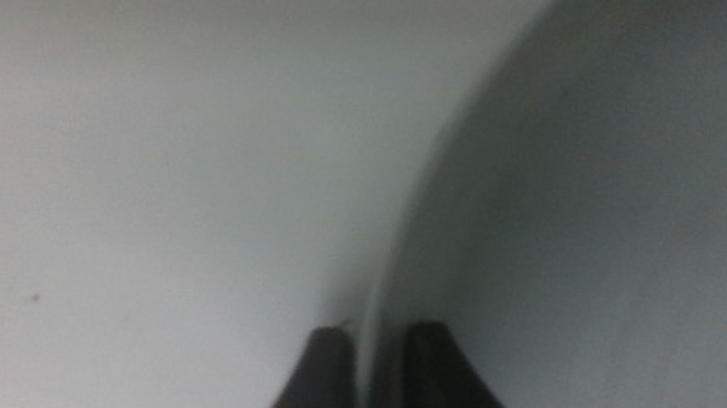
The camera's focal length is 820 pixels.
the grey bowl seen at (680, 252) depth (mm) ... 119
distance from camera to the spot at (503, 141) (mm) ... 114
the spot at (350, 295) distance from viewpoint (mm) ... 119
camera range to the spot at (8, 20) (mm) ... 105
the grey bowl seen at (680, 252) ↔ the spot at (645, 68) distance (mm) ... 27
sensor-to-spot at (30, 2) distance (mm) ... 105
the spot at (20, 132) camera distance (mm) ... 110
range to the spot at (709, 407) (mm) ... 126
